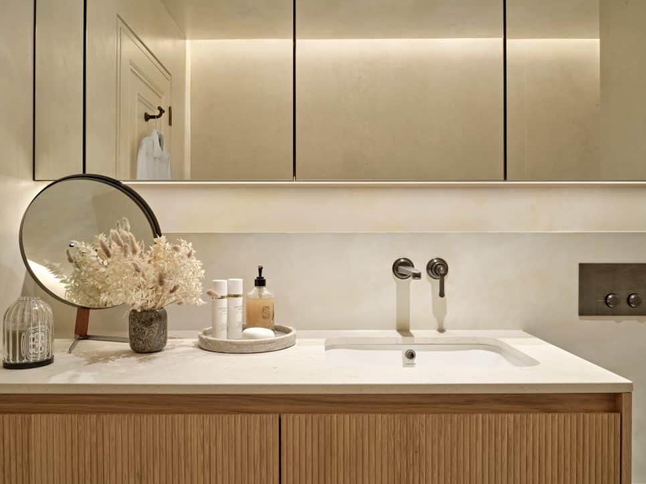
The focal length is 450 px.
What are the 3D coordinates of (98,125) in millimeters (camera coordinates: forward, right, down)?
(1358, -677, -351)

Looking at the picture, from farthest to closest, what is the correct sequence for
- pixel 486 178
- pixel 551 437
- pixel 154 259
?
pixel 486 178
pixel 154 259
pixel 551 437

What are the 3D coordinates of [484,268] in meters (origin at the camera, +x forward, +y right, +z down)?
(1.40, 0.50, 0.08)

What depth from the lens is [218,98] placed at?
1358 mm

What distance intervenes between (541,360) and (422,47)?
93 centimetres

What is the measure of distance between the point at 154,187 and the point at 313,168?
19.1 inches

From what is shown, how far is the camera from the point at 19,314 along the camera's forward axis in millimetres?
997

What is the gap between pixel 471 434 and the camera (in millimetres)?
894

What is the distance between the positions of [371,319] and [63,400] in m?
0.84

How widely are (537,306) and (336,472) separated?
0.85 meters

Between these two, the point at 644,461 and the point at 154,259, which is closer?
the point at 154,259

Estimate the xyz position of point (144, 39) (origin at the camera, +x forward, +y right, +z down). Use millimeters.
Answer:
(1347, -533, -604)

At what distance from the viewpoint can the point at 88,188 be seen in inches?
50.3

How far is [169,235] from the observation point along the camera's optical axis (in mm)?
1373

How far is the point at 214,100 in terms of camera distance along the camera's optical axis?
1.36 meters

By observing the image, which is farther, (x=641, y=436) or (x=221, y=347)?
(x=641, y=436)

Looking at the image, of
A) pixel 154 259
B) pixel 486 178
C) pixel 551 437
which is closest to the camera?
pixel 551 437

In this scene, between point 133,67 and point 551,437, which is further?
point 133,67

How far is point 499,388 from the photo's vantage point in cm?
89

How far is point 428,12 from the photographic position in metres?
1.37

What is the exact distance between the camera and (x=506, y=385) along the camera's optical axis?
2.90 ft

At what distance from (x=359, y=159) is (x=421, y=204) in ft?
0.76

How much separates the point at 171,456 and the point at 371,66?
1147 millimetres
